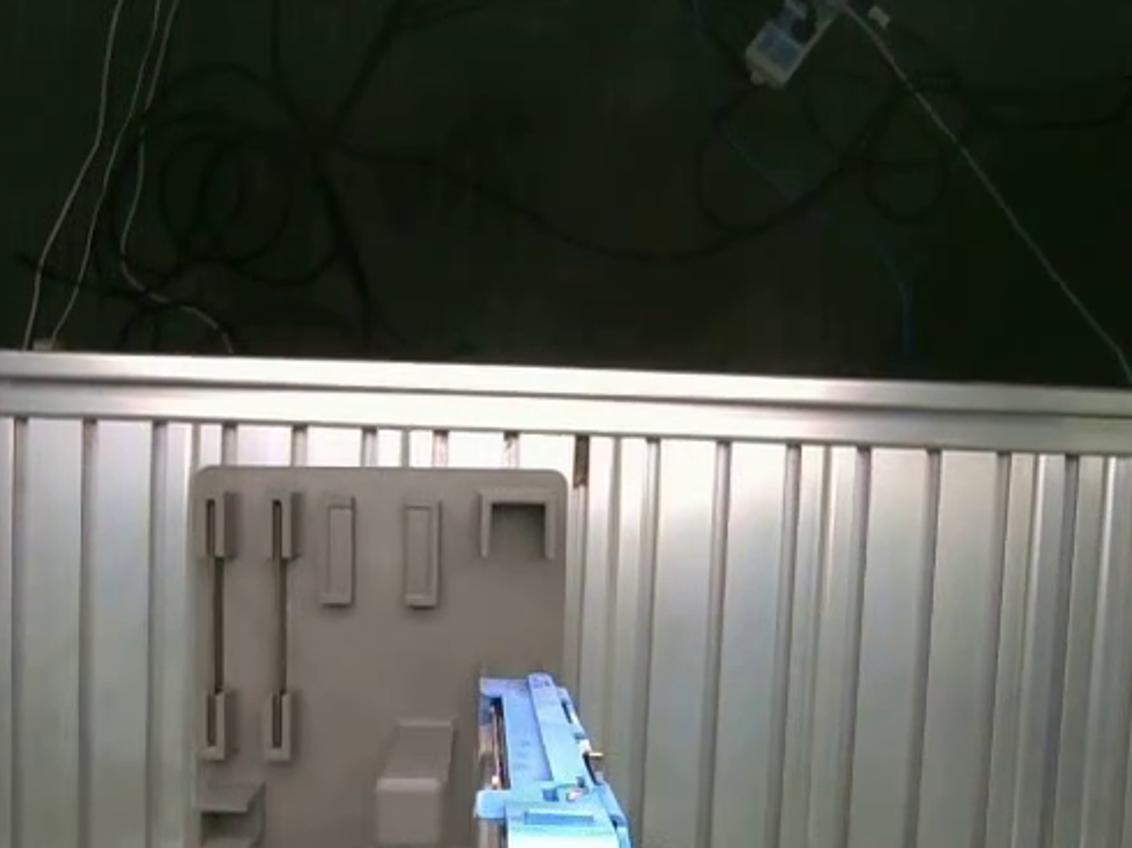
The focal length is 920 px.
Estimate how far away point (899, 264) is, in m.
1.33
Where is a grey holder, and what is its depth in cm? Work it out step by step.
Position in the image: (361, 597)
Edge pixels: (199, 660), (560, 660)
Apparent span = 560 − 199 = 361 px
Real span ≈ 20.0 cm
Distance from the camera = focal length × real span ÷ apparent span = 920 × 20.0 ÷ 361 = 51.0 cm
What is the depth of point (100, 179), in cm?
134.2
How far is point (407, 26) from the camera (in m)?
1.31
